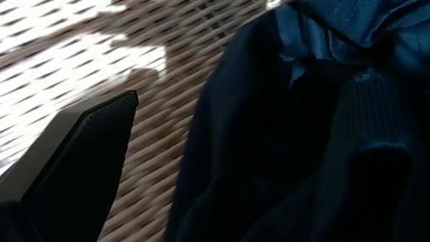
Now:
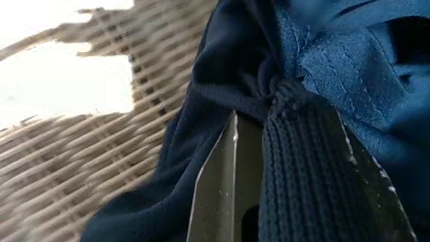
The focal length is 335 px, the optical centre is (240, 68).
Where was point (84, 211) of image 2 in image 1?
hidden
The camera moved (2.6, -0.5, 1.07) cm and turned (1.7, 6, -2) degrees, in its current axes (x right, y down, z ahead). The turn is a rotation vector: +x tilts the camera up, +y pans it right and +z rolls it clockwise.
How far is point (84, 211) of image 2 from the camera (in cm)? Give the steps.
Same point in image 1: hidden, so can't triangulate
Estimated depth ≈ 12.9 cm
